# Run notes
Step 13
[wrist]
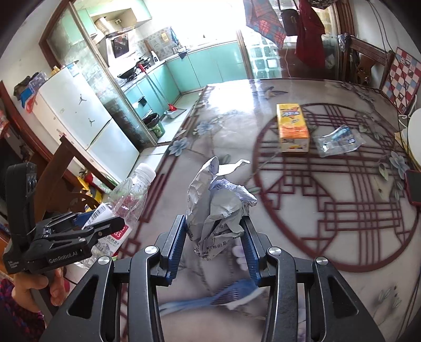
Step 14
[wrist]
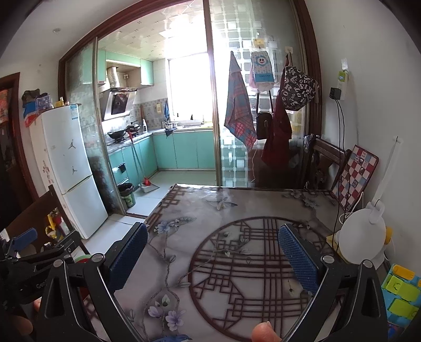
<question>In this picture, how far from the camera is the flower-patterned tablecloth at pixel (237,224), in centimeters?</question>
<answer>Estimated at 53cm.</answer>
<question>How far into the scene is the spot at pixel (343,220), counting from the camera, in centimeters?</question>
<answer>45cm, roughly.</answer>
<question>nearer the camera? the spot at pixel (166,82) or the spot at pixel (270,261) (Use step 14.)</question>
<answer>The spot at pixel (270,261), I think.</answer>
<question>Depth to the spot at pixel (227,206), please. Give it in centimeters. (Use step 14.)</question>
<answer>63cm or so.</answer>
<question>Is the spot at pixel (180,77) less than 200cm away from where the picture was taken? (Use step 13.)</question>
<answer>No.</answer>
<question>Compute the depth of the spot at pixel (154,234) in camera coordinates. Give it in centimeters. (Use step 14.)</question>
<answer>The spot at pixel (154,234) sits about 50cm away.</answer>
